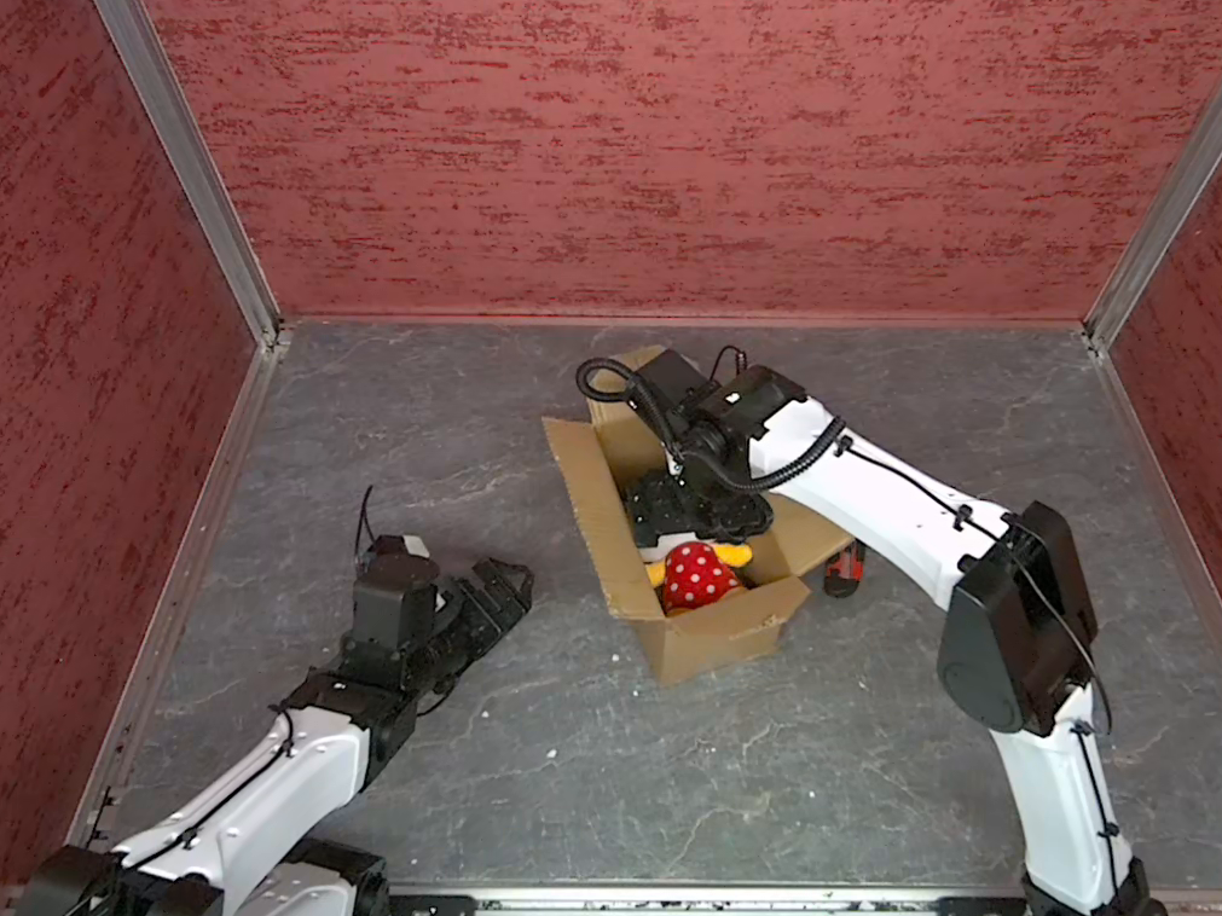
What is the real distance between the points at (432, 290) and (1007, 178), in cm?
77.2
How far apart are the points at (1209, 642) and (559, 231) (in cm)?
89.5
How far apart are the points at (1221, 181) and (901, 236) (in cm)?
36.6
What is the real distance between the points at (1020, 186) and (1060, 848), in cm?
77.4
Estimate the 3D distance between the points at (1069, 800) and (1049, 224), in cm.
77.8
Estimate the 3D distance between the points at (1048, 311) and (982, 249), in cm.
16.2
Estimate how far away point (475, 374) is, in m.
1.181
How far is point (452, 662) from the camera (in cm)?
76.4
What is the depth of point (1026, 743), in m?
0.569
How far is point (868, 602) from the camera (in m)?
0.971
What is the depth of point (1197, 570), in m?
1.055
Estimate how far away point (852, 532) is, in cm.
60.0
